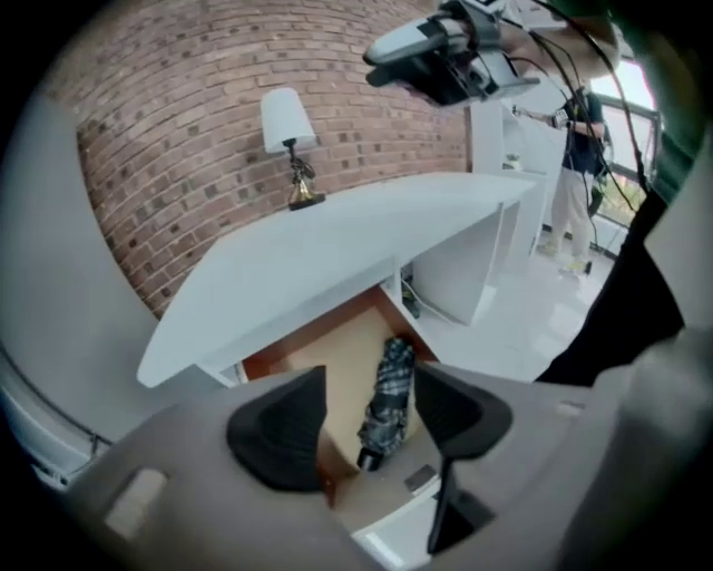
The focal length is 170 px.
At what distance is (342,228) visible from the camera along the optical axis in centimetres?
27.2

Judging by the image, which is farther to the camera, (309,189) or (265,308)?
(309,189)

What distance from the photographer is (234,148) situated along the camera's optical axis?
398 mm

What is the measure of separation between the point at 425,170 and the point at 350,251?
1.042 meters

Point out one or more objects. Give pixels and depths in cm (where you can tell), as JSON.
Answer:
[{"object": "drawer", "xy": [334, 346], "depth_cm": 31.1}, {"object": "white desk", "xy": [334, 251], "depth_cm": 20.7}, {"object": "umbrella", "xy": [388, 399]}]

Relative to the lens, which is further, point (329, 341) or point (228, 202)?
point (228, 202)

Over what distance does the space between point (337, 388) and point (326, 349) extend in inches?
2.98

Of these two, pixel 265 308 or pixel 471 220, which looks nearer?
pixel 265 308

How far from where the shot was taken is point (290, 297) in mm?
152

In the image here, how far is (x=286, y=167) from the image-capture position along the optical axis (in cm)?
53.0

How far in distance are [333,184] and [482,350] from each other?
109.6 centimetres

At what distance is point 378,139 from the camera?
0.665 meters

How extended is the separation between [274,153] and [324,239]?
0.538 meters

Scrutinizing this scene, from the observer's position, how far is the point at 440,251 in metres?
0.853

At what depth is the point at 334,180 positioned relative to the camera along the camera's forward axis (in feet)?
2.143

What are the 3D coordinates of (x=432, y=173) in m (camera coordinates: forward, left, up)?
(0.829, -0.404, 0.633)

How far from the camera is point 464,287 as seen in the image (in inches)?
33.09

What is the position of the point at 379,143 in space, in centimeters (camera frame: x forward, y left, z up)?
(67.7, -8.1, 67.9)
